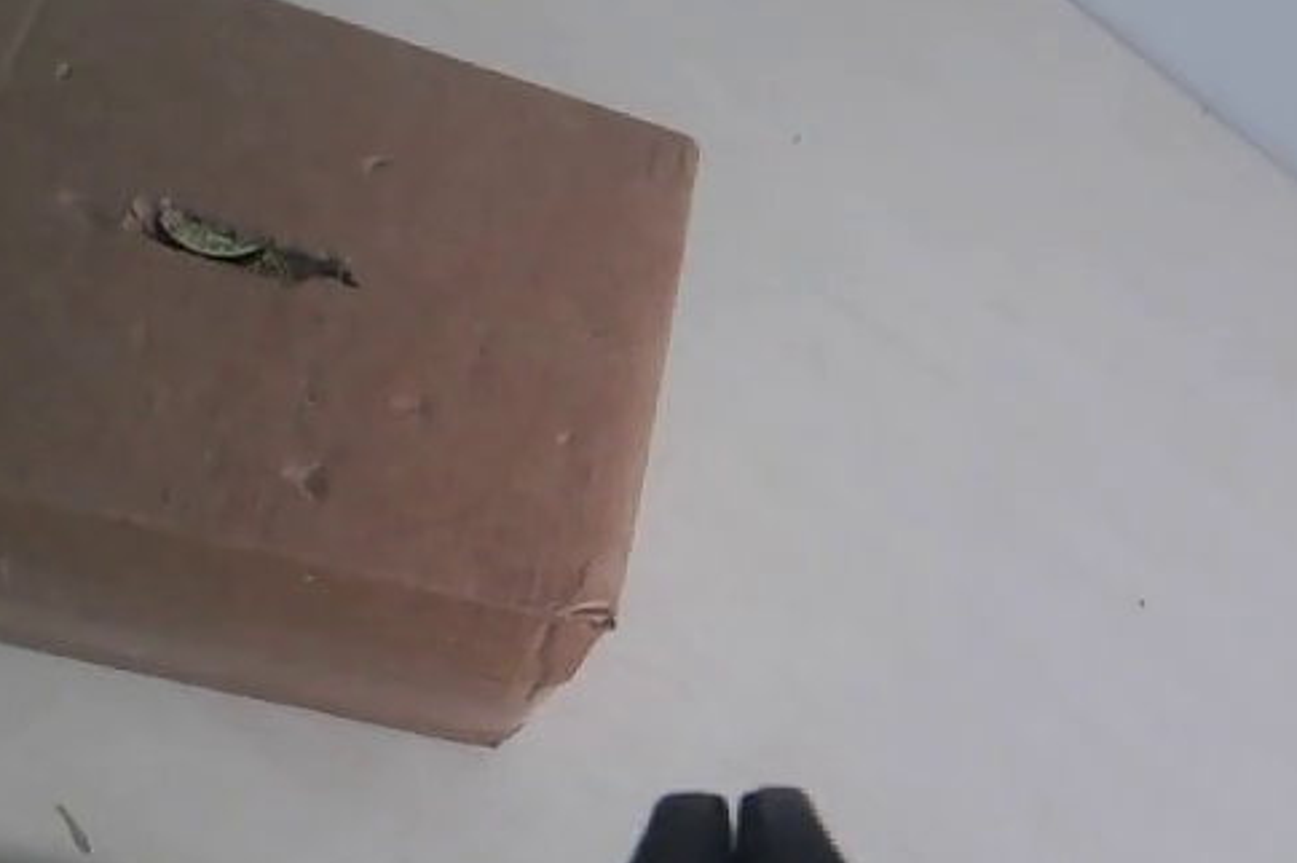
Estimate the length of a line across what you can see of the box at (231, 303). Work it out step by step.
True span: about 16.1 cm
Edges: (153, 671), (295, 10)
Span in the image = sqrt((295 - 153)^2 + (671 - 10)^2) = 676 px
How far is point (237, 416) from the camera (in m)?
0.265
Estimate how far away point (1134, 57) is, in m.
0.561
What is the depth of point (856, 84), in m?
0.509
